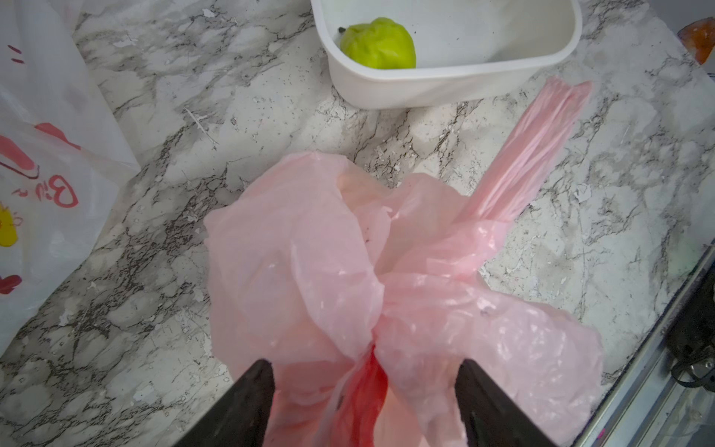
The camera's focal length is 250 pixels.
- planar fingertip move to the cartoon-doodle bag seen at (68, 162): left by 0.221 m, up by 0.044 m
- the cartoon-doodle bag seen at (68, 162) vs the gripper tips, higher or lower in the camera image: higher
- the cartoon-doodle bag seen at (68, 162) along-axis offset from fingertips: 0.127 m
